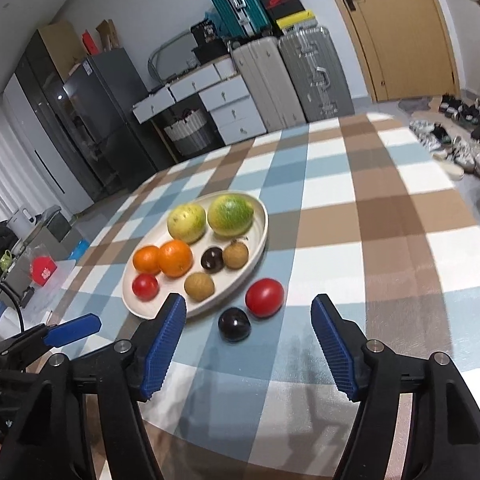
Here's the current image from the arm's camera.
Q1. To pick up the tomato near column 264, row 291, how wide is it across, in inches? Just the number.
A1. 1.3

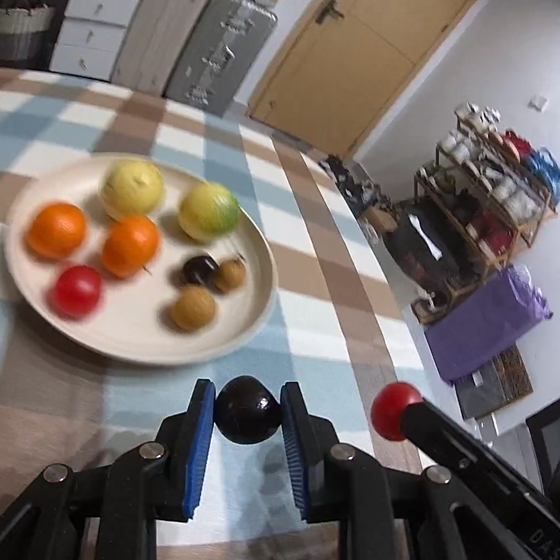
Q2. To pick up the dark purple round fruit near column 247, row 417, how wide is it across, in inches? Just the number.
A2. 1.0

